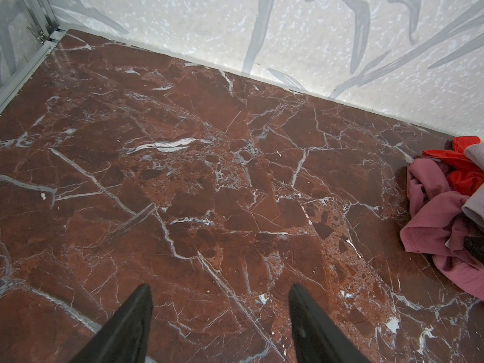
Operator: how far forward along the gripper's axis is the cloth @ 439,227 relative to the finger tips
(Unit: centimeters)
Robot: 17cm.
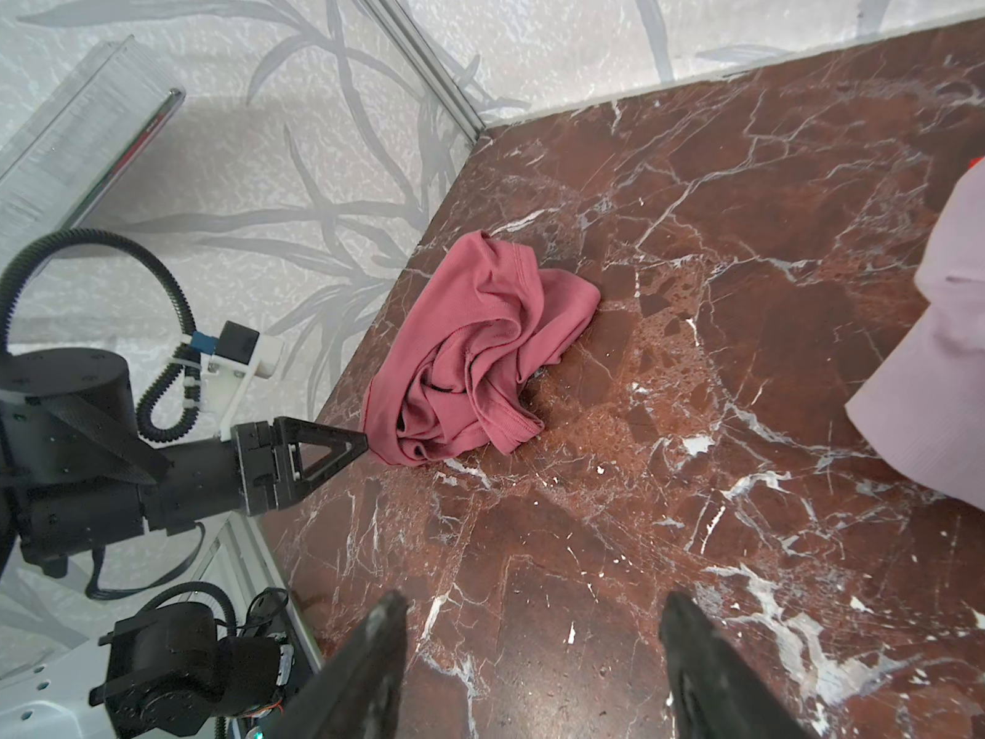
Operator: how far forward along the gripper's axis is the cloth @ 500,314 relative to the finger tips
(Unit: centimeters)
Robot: 33cm.
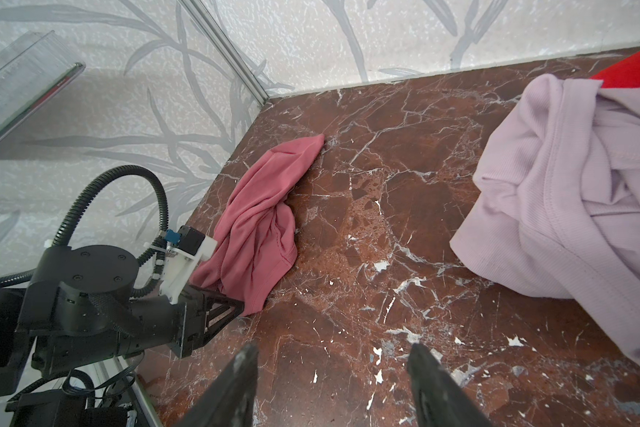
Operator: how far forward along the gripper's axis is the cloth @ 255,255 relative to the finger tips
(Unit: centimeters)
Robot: 29cm.
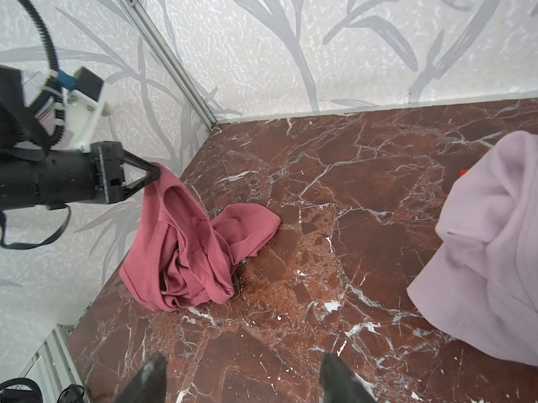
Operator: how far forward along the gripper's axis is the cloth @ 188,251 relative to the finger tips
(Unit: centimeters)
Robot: 29cm.
